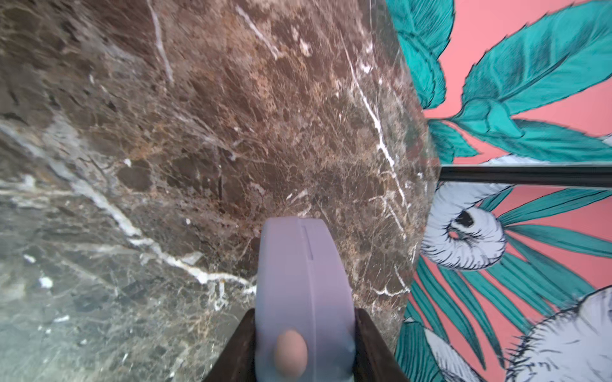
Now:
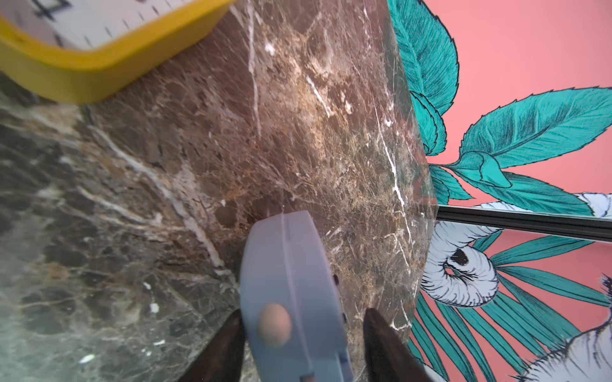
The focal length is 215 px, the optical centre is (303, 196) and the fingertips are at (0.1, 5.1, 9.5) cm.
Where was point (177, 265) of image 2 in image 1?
[70, 235]
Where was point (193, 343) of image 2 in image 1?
[111, 317]
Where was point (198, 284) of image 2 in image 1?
[107, 255]
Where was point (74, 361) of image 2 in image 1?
out of view
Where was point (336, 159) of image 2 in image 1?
[293, 111]
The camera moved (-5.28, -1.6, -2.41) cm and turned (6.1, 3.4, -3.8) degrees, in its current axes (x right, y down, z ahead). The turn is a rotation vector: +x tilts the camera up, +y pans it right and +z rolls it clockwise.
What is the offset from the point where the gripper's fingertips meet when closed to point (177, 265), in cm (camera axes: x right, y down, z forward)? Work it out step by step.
In image 1: (70, 235)
Lens distortion: small
Corrected for the turn = (70, 235) rotated by (-6.1, -3.4, 3.8) degrees = (31, 245)
Disparity in x = 31 - 177 = -146 px
Pixels from centre = 31 - 303 = -272 px
Depth = (focal length * move right - pixels from centre * move ahead) / disparity = (215 * (-5.28) - (-272) * (-2.41)) / (-146) = (-1135.2 - 655.52) / (-146) = -1790.72 / (-146) = 12.3 cm
Right of the camera ~ -7.2 cm
Down from the camera ~ 3.7 cm
Offset = (right, down, depth) - fingertips = (-7.2, 3.7, 12.3) - (0.1, 5.1, 9.5) = (-7.3, -1.4, 2.8) cm
Between the fingers? no
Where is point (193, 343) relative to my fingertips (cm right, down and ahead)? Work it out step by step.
In image 1: (111, 317)
Lens distortion: small
Corrected for the turn = (111, 317) rotated by (-6.1, -3.4, 3.8) degrees = (62, 342)
Disparity in x = 62 - 193 = -131 px
Pixels from centre = 62 - 303 = -241 px
Depth = (focal length * move right - pixels from centre * move ahead) / disparity = (215 * (-5.28) - (-241) * (-2.41)) / (-131) = (-1135.2 - 580.81) / (-131) = -1716.01 / (-131) = 13.1 cm
Right of the camera ~ -6.7 cm
Down from the camera ~ 8.4 cm
Offset = (right, down, depth) - fingertips = (-6.7, 8.4, 13.1) - (0.1, 5.1, 9.5) = (-6.8, 3.3, 3.6) cm
Between the fingers? no
